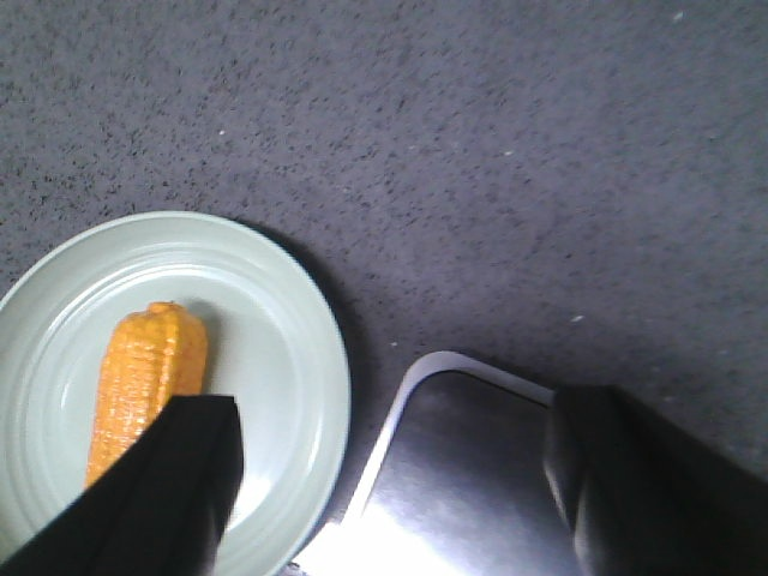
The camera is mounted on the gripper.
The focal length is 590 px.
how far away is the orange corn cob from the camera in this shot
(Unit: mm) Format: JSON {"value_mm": 269}
